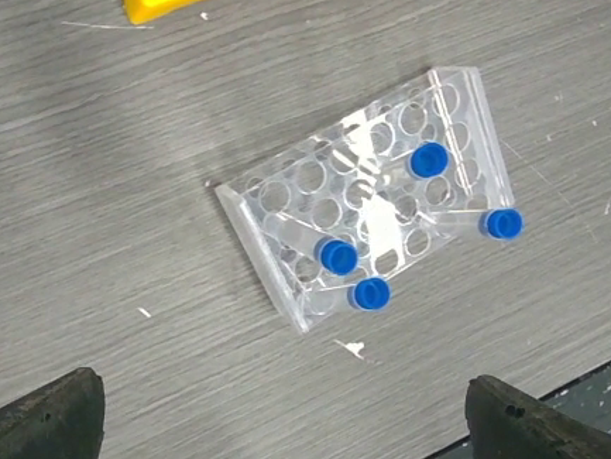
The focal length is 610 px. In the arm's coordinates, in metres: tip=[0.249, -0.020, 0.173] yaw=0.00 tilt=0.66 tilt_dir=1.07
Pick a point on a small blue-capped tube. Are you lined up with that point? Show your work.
Small blue-capped tube: pixel (295, 233)
Going straight down, the gripper lands at: (170, 250)
Offset right in the image ≈ 0.058 m
Offset up in the image ≈ 0.007 m
Image right, in the arm's axes = (cos(yaw), sin(yaw)) = (cos(0.00), sin(0.00)) = (1.000, 0.000)
Image up, in the arm's axes = (-sin(yaw), cos(yaw)) = (0.000, 1.000)
Move = offset right × image right + offset up × image up = 0.058 × (1.000, 0.000) + 0.007 × (0.000, 1.000) = (0.058, 0.007) m
Target = tip + move = (0.249, -0.020) + (0.058, 0.007) = (0.307, -0.013) m
Length of the move = √(0.058² + 0.007²) = 0.058 m
Lined up (within 0.02 m)? 0.058 ≥ 0.02, so no
